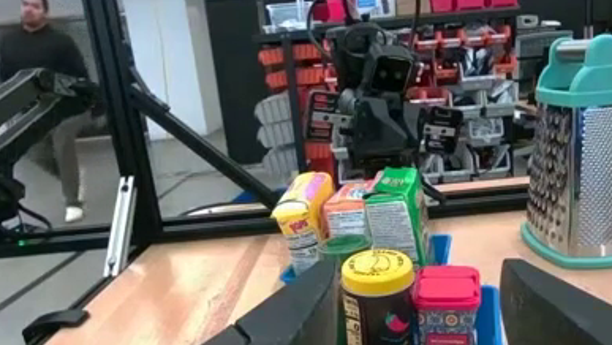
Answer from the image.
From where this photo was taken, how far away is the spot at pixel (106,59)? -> 0.743 meters or so.
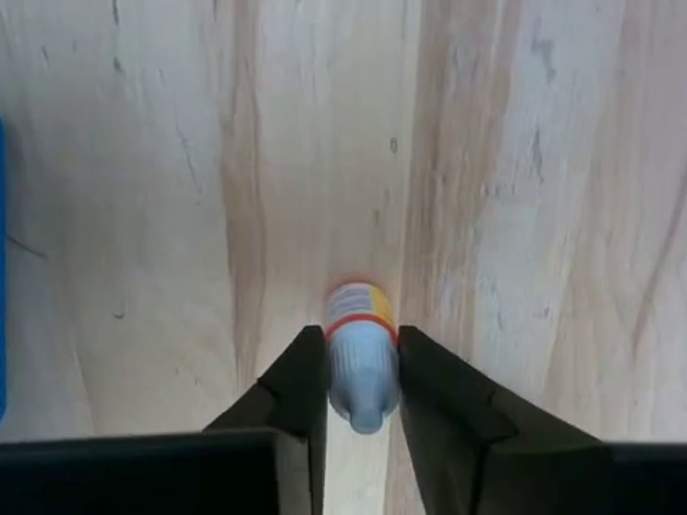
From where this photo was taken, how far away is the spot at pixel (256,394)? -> 0.071 meters or so.
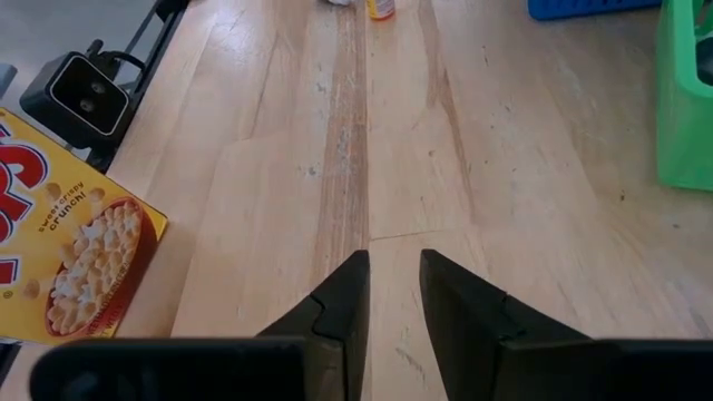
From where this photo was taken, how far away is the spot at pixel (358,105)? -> 0.211 meters or so.
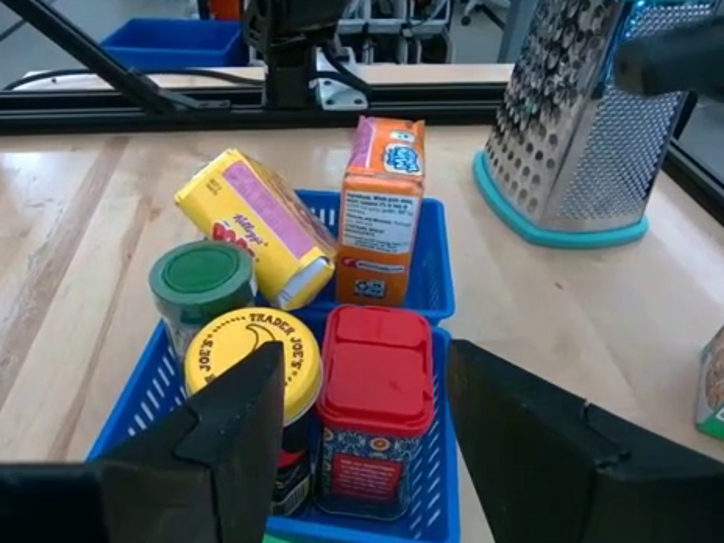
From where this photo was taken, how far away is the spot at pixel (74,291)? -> 0.346 meters or so.
